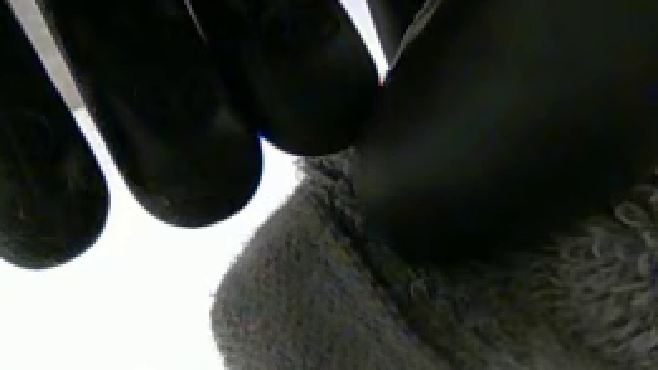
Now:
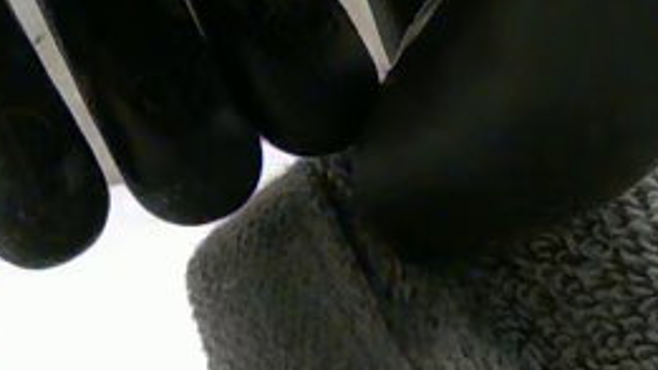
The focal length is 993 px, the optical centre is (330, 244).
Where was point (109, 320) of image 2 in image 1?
out of view
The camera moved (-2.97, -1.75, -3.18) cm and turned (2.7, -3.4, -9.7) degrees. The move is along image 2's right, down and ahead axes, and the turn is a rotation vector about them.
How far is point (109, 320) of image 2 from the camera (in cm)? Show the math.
Match in image 1: out of view, so can't triangulate
Estimated depth ≈ 43.6 cm
